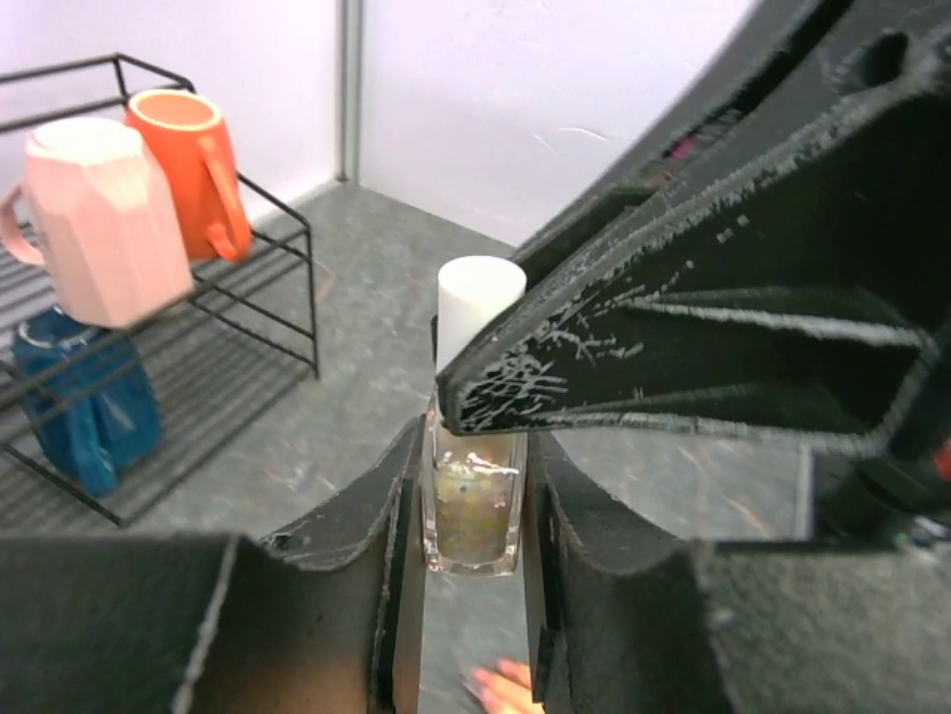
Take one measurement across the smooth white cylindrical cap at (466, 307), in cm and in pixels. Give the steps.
Actual size ≈ 1.2 cm
Endpoints: (438, 276), (484, 326)
Apparent size = √((484 - 438)² + (326 - 276)²) = 68 px
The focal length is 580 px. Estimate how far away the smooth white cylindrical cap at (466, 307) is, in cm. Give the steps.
Distance from the camera = focal length × actual size / apparent size = 580 × 1.2 / 68 = 10.2 cm
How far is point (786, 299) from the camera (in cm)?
9.6
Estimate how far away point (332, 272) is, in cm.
71.1
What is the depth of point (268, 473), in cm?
48.3
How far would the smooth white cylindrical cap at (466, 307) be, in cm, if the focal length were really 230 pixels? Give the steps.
Distance from the camera = focal length × actual size / apparent size = 230 × 1.2 / 68 = 4.1 cm
